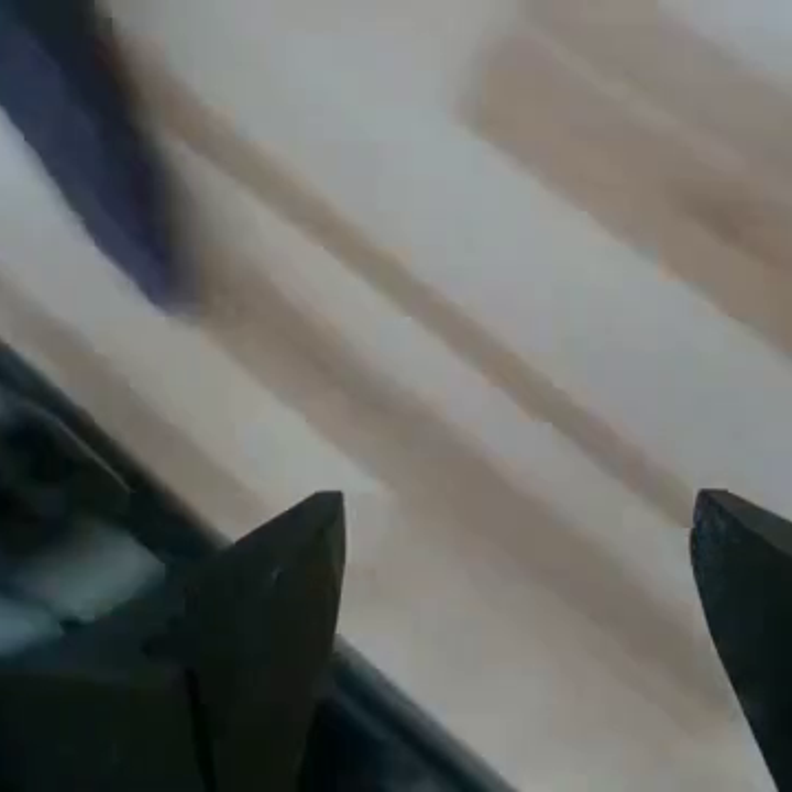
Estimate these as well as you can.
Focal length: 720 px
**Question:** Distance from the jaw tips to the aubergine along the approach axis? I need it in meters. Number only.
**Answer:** 0.099

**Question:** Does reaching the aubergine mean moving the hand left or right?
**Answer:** left

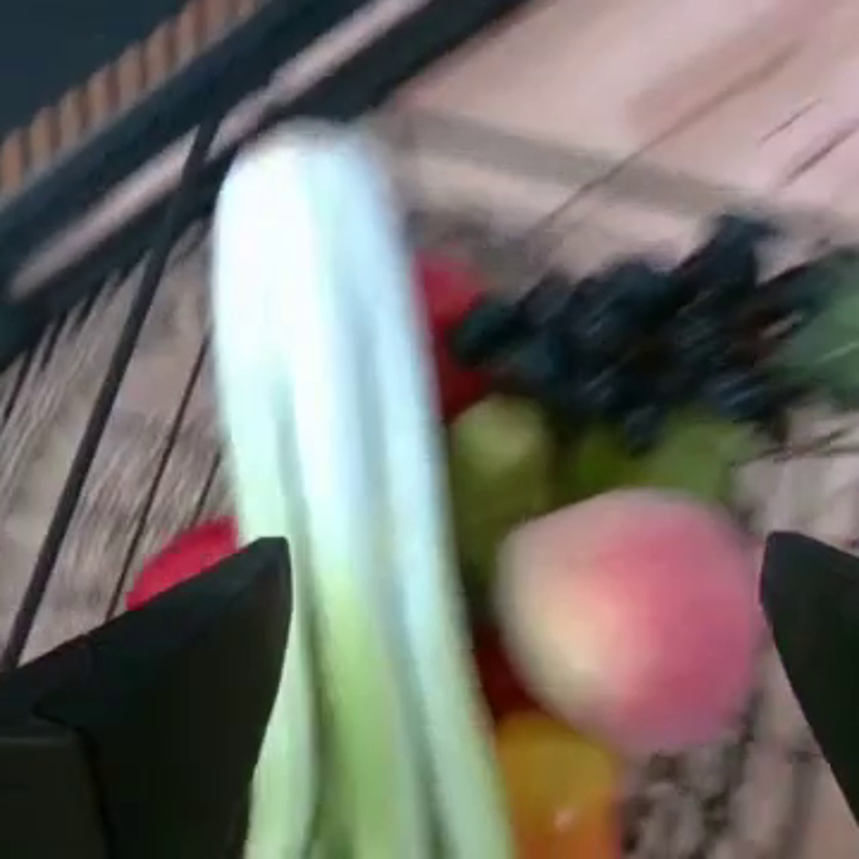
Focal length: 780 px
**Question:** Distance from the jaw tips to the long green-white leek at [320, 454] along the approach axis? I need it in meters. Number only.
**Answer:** 0.098

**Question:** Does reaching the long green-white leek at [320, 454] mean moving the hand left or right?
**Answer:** left

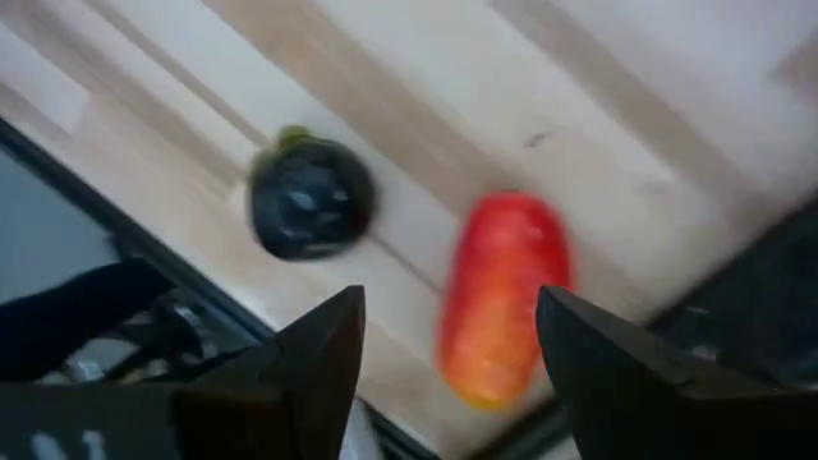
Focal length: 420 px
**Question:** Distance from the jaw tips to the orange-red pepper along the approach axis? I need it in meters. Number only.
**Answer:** 0.072

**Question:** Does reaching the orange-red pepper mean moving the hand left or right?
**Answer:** right

